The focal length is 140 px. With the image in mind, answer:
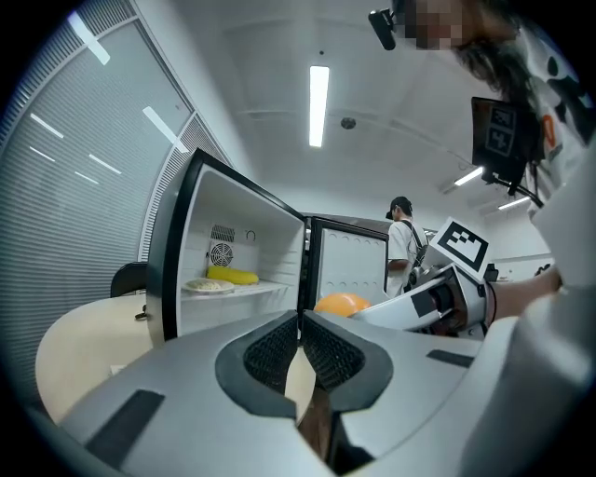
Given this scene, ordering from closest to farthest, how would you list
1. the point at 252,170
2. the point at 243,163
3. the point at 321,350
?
1. the point at 321,350
2. the point at 243,163
3. the point at 252,170

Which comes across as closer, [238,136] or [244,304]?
[244,304]

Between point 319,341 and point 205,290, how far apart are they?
0.860ft

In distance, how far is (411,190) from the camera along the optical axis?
2829mm

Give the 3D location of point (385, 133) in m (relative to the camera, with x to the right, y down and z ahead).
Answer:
(1.711, -2.096, 2.147)

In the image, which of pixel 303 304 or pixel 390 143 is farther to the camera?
pixel 390 143

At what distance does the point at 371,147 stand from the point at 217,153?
300.5 cm

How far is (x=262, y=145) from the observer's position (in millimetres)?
2773

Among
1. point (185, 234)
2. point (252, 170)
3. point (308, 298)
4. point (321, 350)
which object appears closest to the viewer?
point (321, 350)

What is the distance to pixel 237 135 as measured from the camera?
6.239 ft

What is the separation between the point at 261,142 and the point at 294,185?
1236 millimetres

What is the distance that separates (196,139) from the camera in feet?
3.630

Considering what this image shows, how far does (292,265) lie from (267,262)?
0.116 metres

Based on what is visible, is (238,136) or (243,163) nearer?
(238,136)

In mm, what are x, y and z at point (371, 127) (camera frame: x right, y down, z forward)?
(1379, -2141, 2094)

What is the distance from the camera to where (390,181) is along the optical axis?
112.47 inches

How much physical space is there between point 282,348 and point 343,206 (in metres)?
3.038

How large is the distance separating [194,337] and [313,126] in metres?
2.251

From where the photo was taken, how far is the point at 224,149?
5.476 feet

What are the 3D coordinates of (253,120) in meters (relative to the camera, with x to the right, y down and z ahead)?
(-0.846, -2.221, 2.110)

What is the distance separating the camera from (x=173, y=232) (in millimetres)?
164

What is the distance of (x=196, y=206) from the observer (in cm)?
34.9

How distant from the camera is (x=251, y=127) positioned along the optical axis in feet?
7.330
